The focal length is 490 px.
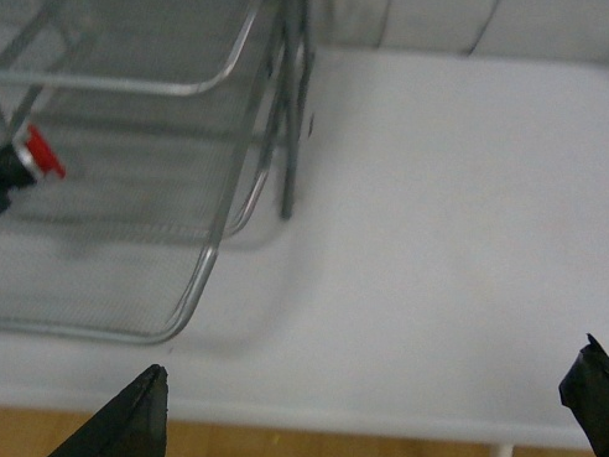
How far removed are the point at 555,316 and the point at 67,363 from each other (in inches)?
14.48

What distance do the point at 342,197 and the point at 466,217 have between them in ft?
0.374

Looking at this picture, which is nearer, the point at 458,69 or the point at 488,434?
the point at 488,434

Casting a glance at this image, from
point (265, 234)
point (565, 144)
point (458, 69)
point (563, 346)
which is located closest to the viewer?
point (563, 346)

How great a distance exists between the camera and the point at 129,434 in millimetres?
79

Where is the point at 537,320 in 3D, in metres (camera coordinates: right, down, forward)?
(0.182, 0.072, 0.378)

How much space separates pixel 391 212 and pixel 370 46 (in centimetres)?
27.4

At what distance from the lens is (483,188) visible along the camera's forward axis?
473mm

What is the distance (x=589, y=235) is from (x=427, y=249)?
0.152m

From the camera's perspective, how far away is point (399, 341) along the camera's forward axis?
362 mm

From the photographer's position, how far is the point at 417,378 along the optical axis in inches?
13.51

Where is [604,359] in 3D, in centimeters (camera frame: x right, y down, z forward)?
(5.6, 2.5, 9.0)

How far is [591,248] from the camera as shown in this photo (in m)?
0.428

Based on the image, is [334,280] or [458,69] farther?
[458,69]

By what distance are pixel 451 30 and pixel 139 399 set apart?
611 mm

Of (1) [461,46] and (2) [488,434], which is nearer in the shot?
(2) [488,434]

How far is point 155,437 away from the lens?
0.294 ft

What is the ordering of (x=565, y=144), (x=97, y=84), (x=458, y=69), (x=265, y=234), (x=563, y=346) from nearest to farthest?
(x=97, y=84)
(x=563, y=346)
(x=265, y=234)
(x=565, y=144)
(x=458, y=69)

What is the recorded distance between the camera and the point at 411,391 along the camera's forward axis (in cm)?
33.6

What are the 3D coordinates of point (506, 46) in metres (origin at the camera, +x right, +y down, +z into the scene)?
(0.246, -0.221, 0.607)

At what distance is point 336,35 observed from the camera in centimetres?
61.6

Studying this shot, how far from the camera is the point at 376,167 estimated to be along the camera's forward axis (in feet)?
1.591

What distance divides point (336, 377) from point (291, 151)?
0.210 metres
